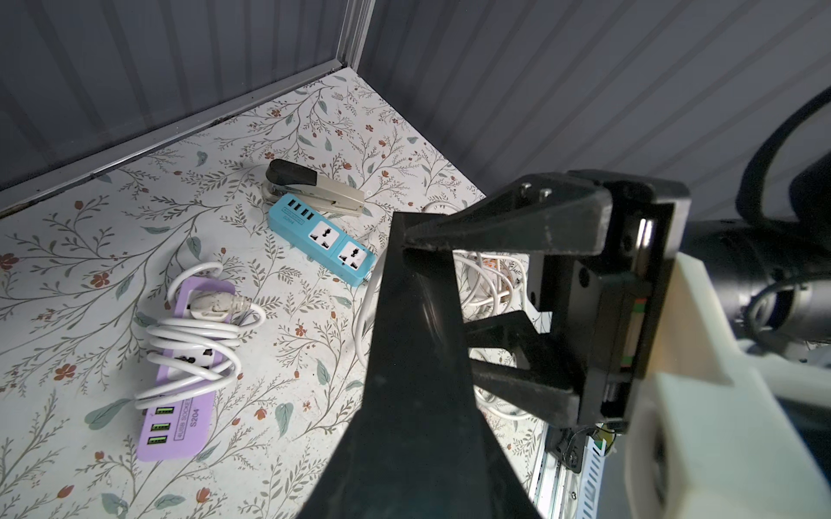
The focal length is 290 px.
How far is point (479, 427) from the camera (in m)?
0.068
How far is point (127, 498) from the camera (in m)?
0.264
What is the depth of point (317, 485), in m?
0.065
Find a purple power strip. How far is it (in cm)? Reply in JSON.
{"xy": [174, 429], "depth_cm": 26.0}
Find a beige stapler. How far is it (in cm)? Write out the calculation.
Pixel: (327, 195)
Opposite edges: (266, 179), (364, 195)
Size in pixels = √((364 − 266)² + (195 − 179)²) = 99 px
True size ≈ 14.2 cm
Distance from the camera = focal length × true size ÷ size in pixels = 290 × 14.2 ÷ 99 = 41.6 cm
